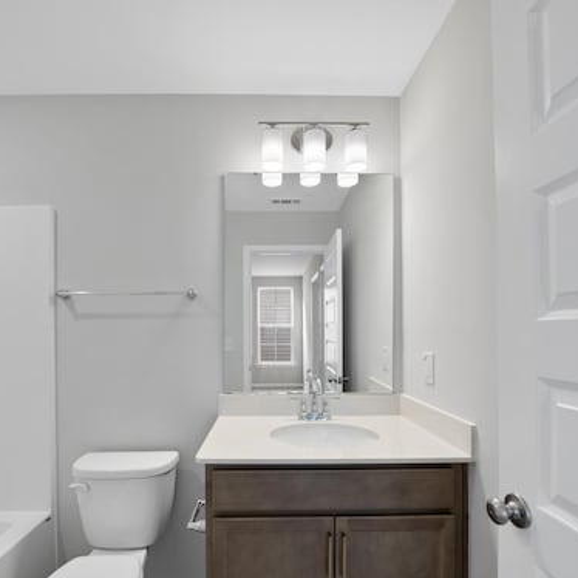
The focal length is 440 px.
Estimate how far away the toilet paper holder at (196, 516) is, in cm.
167.4
